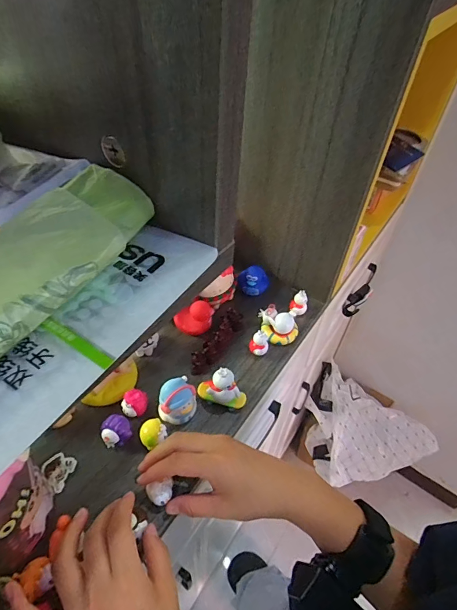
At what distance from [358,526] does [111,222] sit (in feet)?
1.071

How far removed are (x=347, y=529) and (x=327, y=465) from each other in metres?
0.790

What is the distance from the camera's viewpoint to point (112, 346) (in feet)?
0.458

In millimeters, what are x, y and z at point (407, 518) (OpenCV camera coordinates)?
(631, 751, 1331)

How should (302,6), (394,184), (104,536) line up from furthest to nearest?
(394,184) > (302,6) > (104,536)

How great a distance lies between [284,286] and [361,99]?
0.274 m

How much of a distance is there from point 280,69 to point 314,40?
4.5cm

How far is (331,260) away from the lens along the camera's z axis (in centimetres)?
50.9

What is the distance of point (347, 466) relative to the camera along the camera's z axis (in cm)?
103.4

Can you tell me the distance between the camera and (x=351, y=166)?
414mm

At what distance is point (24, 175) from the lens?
0.186 meters

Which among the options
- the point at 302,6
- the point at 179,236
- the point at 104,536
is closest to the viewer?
the point at 179,236

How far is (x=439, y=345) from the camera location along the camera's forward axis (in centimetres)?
120.0

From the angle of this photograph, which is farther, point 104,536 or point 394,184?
point 394,184

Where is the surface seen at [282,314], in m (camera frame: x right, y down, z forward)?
(0.072, 0.013, 0.500)

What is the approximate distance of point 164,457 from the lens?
35.1 cm

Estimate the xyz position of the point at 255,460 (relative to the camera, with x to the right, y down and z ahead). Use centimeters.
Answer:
(2.5, 14.3, 34.8)

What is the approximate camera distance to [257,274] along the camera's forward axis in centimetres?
54.1

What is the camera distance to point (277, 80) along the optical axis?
409mm

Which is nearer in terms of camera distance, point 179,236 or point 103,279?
point 103,279

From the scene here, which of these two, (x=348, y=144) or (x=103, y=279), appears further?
(x=348, y=144)

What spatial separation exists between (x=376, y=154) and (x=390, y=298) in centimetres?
97.9

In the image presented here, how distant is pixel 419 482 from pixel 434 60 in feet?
4.250
